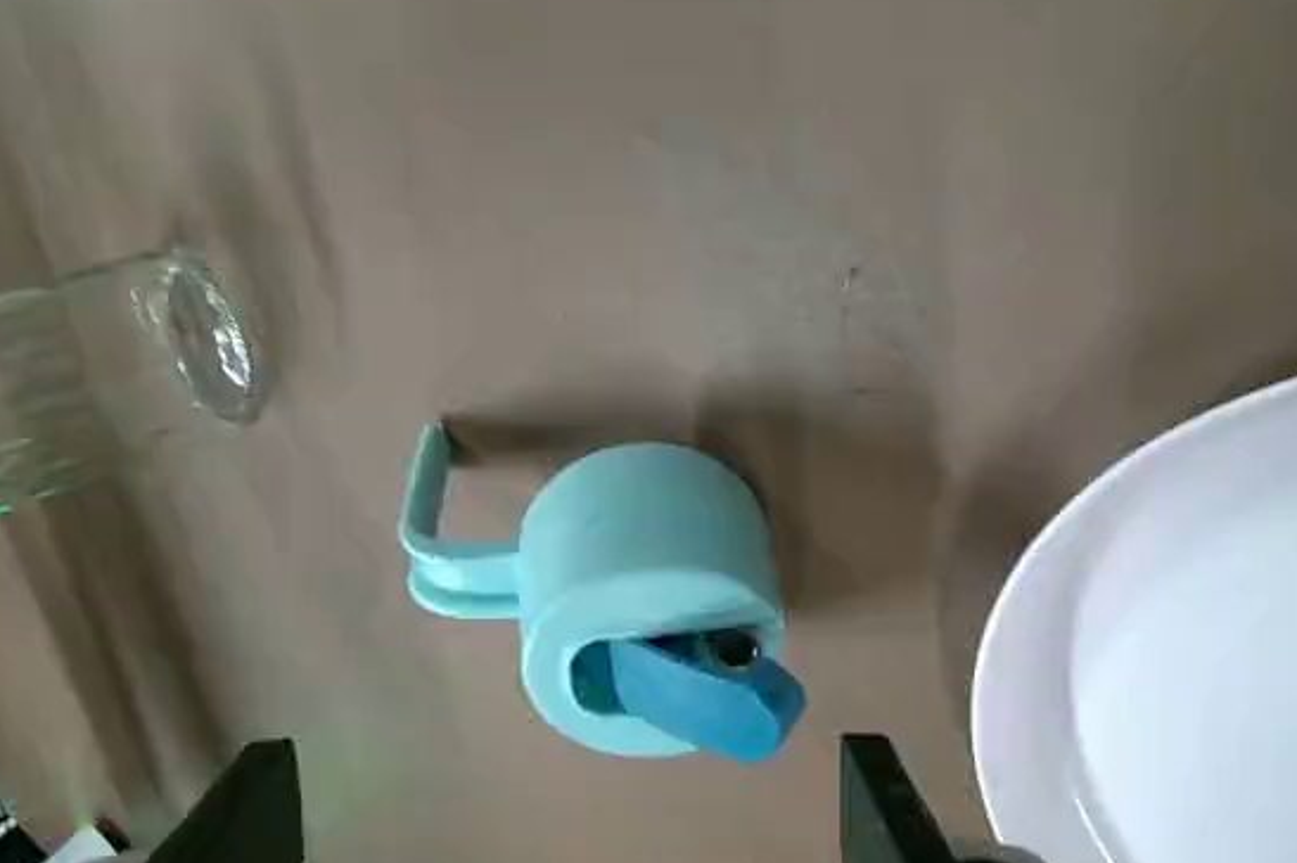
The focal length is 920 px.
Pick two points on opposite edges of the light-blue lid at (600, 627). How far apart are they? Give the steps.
True size ≈ 7.2 cm
Edges: (590, 749), (616, 444)
Apparent size = √((616 − 590)² + (749 − 444)²) = 306 px
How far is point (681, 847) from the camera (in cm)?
31.3
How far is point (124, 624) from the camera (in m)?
0.630
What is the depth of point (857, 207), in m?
0.192
